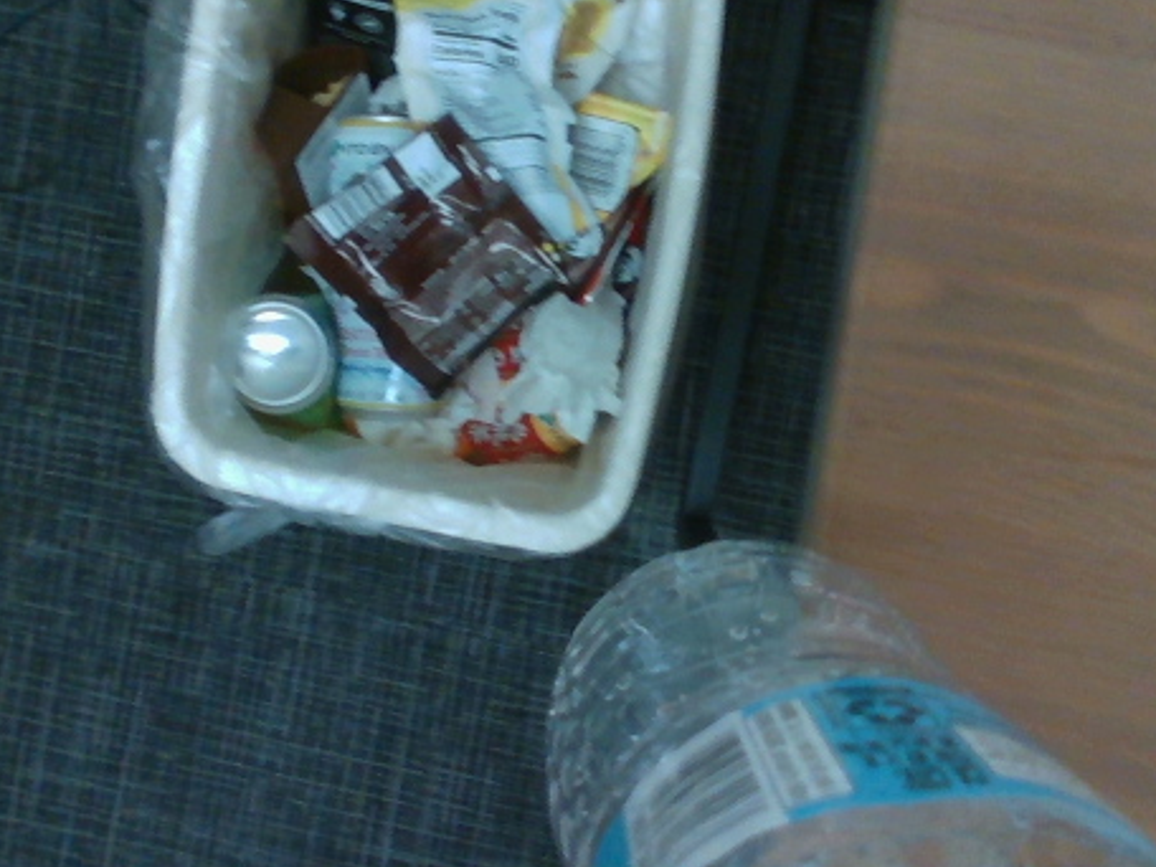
The can at column 280, row 356 measures 50 mm across.
The width of the brown wrapper at column 432, row 242 is 91 mm.
